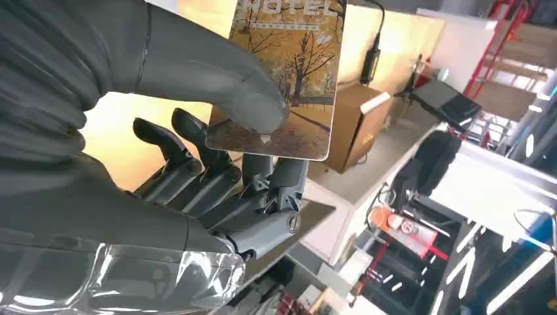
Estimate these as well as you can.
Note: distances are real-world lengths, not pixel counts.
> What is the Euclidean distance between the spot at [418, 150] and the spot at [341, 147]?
33.7 cm or so.
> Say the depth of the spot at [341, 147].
It's 81.9 cm away.
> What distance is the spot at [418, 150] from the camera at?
Roughly 97.2 cm from the viewpoint.
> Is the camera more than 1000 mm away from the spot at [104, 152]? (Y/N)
N
